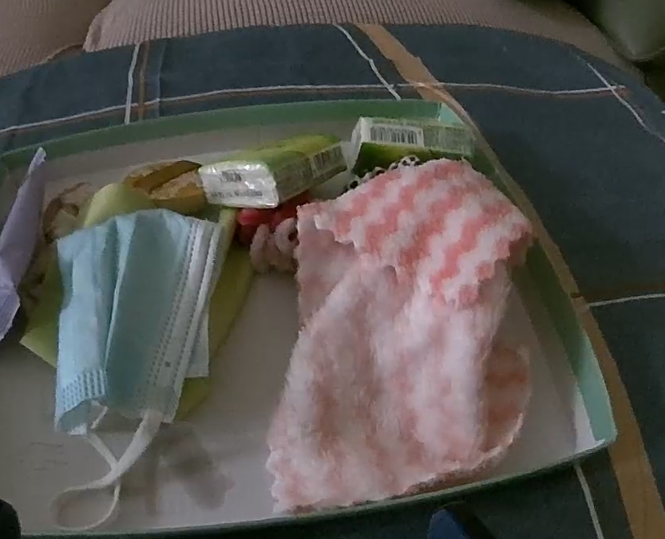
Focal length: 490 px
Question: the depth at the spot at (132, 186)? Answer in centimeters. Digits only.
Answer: 24.1

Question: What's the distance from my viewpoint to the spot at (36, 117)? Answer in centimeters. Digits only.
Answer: 33.5

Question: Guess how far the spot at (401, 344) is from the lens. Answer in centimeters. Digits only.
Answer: 19.4

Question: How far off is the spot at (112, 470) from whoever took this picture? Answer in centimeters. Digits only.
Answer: 16.8

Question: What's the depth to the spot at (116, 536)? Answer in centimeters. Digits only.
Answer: 14.5

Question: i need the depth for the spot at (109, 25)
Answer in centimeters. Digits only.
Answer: 52.5

